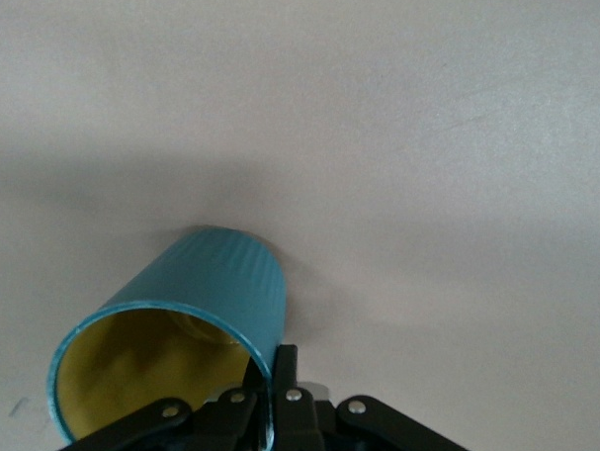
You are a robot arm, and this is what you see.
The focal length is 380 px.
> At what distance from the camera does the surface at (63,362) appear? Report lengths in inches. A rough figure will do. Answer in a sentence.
Looking through the camera, the surface at (63,362) is about 5 inches away.
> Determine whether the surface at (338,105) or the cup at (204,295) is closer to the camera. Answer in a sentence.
In this photo, of the surface at (338,105) and the cup at (204,295), the one closer to the camera is the cup at (204,295).
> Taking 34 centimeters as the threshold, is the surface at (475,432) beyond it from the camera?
No
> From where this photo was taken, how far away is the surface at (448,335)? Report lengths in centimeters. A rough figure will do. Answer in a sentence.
In camera coordinates, the surface at (448,335) has a depth of 23 centimeters.
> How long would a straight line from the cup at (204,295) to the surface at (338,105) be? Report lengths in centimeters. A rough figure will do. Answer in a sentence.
The vector from the cup at (204,295) to the surface at (338,105) has a length of 12 centimeters.
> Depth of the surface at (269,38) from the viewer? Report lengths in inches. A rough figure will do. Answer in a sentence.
From the viewpoint of this photo, the surface at (269,38) is 8 inches away.
